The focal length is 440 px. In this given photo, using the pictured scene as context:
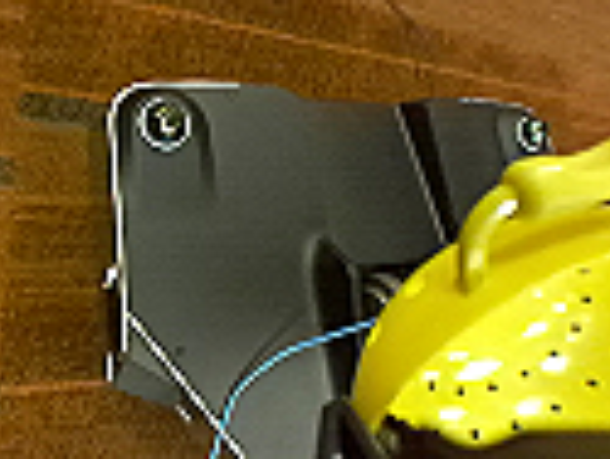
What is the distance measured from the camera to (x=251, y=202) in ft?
1.578

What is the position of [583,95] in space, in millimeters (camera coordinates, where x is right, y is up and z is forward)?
(750, 364, 1247)

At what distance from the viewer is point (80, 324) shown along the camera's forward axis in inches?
25.67

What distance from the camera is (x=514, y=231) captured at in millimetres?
161

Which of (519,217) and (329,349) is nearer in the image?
(519,217)

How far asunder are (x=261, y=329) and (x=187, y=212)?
0.142 meters

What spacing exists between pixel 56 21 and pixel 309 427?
28.35 inches

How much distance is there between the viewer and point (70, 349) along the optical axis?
2.108 feet

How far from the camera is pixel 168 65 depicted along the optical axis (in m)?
0.767

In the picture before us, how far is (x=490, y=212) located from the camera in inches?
5.74

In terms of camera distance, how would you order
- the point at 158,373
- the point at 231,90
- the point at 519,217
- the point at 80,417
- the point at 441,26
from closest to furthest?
the point at 519,217 → the point at 158,373 → the point at 231,90 → the point at 80,417 → the point at 441,26

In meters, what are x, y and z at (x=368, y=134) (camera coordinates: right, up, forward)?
(0.083, 0.126, 0.592)

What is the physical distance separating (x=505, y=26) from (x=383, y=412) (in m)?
1.251

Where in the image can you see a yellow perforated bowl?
(558, 324)

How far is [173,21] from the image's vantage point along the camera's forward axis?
0.783m

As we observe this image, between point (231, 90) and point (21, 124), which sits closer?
point (231, 90)

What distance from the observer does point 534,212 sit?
5.63 inches

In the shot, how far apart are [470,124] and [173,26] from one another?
0.536m
